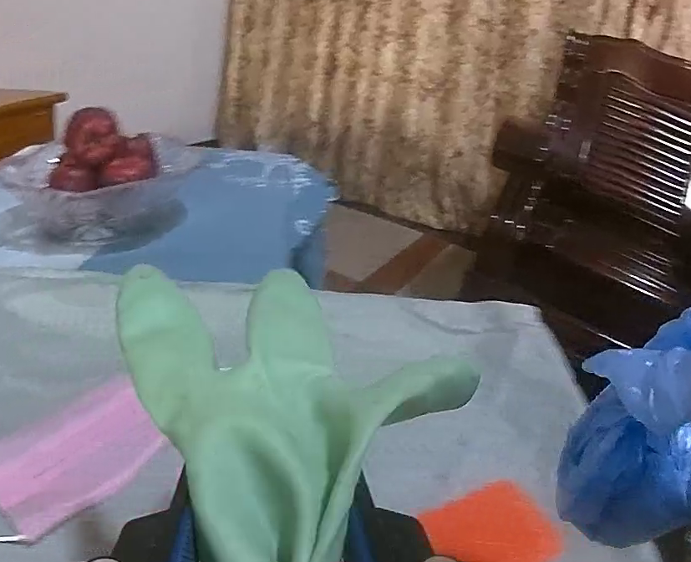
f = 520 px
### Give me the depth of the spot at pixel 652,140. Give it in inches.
About 57.9 inches from the camera.

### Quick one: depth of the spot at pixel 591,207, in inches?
Estimated at 62.2 inches.

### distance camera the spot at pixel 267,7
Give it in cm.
About 213.8 centimeters.

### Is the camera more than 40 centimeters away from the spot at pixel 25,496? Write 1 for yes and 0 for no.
0

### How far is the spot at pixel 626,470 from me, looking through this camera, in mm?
It's roughly 139 millimeters from the lens.

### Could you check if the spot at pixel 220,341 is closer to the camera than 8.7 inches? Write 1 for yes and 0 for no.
0

